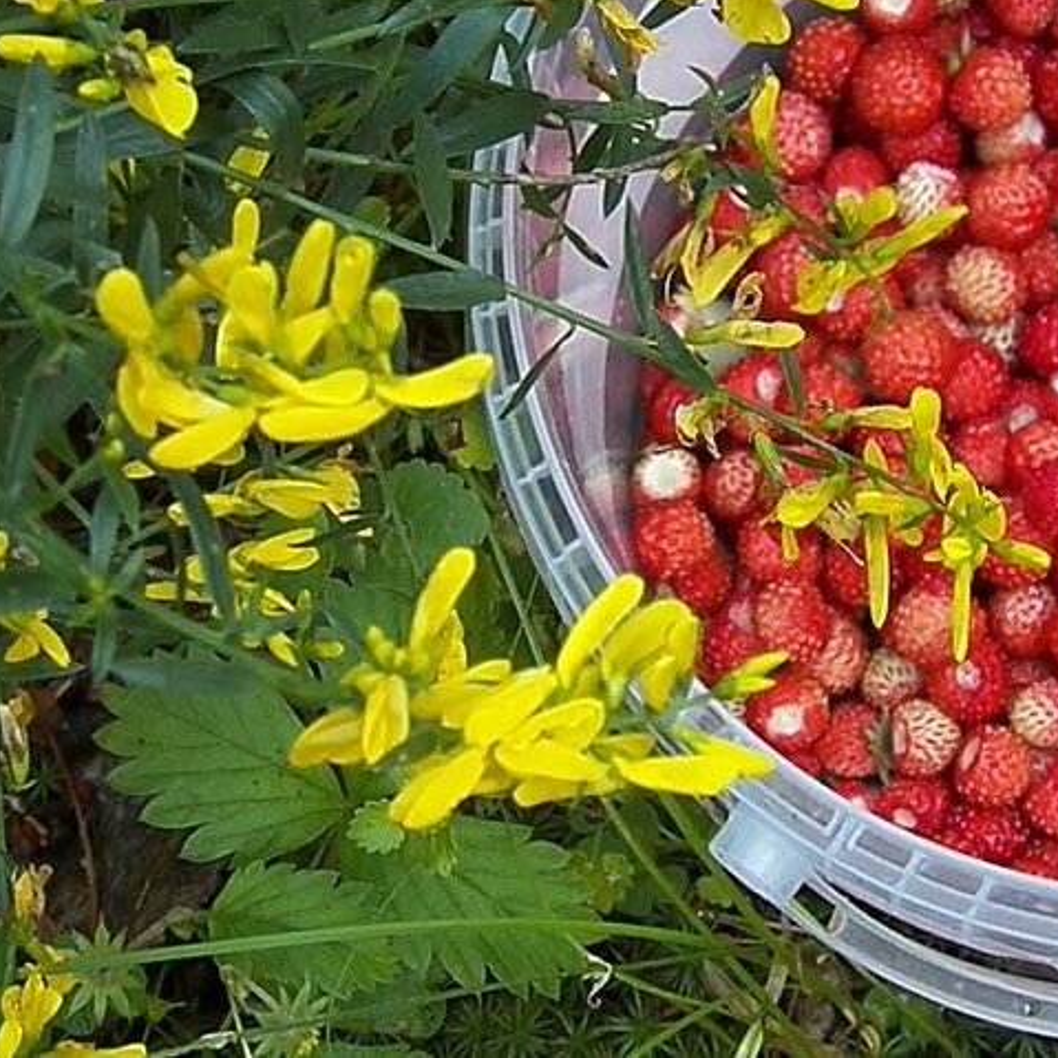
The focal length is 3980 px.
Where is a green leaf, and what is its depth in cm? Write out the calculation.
Position in the image: (219, 769)
Opposite edges: (102, 699), (336, 829)
Span in the image = sqrt((336 - 102)^2 + (829 - 699)^2) = 268 px
True span ≈ 3.4 cm
Distance = focal length * true span / span in the image = 3980 * 3.4 / 268 = 50.5 cm
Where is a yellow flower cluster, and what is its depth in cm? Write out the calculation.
Position in the image: (524, 705)
Opposite edges: (297, 738), (763, 679)
Span in the image = sqrt((763 - 297)^2 + (738 - 679)^2) = 470 px
True span ≈ 4.4 cm
Distance = focal length * true span / span in the image = 3980 * 4.4 / 470 = 37.3 cm
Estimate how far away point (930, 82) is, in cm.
56.7
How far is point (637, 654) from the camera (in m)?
0.38
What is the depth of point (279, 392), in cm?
36.3
